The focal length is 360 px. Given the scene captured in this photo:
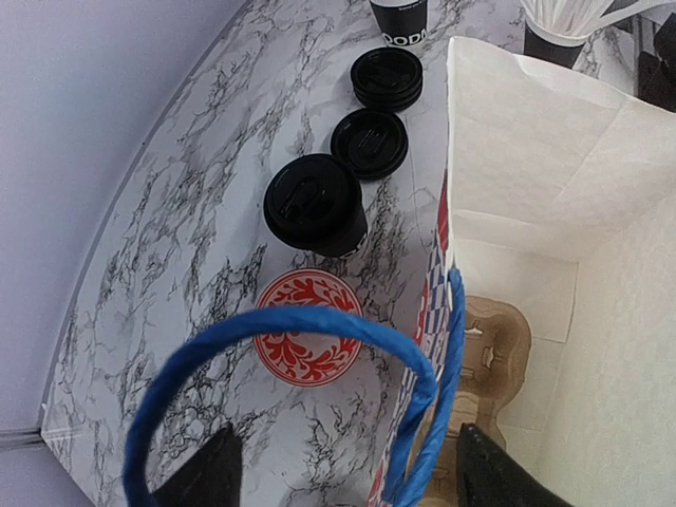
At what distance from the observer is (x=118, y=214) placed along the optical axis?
0.52 meters

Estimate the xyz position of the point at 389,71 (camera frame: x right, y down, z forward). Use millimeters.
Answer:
(57, -242, 410)

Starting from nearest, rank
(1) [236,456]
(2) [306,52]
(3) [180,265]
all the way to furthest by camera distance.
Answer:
(1) [236,456] < (3) [180,265] < (2) [306,52]

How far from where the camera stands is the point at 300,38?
0.51m

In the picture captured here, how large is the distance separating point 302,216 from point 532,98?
202 mm

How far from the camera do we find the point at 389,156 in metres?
0.40

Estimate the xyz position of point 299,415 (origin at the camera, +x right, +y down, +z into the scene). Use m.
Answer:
(-0.051, 0.174, 0.375)

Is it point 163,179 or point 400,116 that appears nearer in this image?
point 400,116

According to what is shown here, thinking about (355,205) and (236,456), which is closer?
(236,456)

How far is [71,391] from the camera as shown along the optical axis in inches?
18.58

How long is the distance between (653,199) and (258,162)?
444mm

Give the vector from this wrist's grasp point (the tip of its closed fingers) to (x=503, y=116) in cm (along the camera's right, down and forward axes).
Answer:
(7.5, -12.2, 5.8)

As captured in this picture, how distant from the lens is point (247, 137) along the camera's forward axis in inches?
18.95

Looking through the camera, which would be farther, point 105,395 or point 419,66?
point 105,395

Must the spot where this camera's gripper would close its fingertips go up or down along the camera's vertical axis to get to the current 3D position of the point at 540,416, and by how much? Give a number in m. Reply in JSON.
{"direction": "down", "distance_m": 0.111}

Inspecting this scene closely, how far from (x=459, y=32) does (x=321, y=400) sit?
53.8cm

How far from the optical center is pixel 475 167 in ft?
0.70

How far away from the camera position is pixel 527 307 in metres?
0.34

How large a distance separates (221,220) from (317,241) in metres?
0.22

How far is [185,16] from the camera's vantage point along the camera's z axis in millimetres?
505

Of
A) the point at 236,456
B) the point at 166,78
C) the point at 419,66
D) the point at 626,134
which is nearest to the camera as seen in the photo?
the point at 236,456

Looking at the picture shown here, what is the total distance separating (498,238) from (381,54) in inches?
10.81

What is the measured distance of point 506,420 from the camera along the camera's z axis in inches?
12.61

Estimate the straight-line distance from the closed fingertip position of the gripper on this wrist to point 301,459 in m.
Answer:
0.32

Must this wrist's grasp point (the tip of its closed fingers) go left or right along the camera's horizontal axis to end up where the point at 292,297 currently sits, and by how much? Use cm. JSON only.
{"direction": "left", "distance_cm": 5.7}

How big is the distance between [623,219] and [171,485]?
0.984 ft

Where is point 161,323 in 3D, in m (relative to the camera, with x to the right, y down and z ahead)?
(-0.256, 0.088, 0.448)
